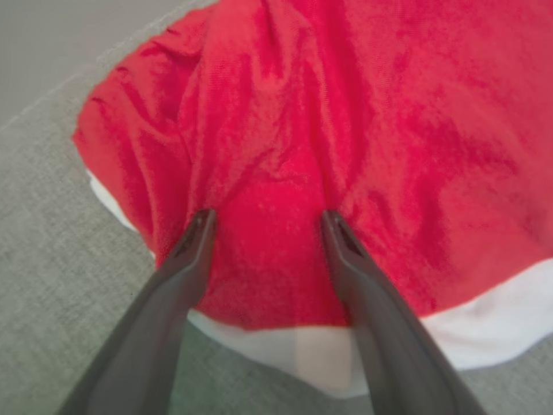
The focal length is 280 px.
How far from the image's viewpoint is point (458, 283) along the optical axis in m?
0.094

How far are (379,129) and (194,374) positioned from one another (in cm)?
10.5

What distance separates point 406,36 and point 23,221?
166 mm

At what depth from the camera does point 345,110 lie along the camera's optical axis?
0.355 ft

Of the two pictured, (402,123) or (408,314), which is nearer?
(408,314)

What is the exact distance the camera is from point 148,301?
0.219 feet

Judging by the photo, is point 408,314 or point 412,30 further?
point 412,30

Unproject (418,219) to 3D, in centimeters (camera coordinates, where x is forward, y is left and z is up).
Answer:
(9.8, -5.0, -0.4)

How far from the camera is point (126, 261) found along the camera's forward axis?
100mm

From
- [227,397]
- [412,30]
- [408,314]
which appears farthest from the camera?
[412,30]

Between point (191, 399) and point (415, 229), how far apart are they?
0.302ft

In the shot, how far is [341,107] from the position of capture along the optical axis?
0.109 metres

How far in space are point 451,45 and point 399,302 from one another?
111 mm

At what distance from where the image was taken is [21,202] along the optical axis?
0.345 feet

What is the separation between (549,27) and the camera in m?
0.121

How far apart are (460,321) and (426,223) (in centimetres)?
3.4

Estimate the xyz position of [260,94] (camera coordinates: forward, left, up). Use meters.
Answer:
(0.103, 0.006, 0.042)

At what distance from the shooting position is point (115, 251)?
0.101 m

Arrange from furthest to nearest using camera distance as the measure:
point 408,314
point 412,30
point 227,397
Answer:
point 412,30 > point 227,397 > point 408,314

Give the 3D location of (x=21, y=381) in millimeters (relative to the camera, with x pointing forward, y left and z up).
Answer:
(89, 83, -57)

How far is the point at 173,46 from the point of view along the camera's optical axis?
0.110 metres

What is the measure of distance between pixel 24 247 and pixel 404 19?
17.2 centimetres
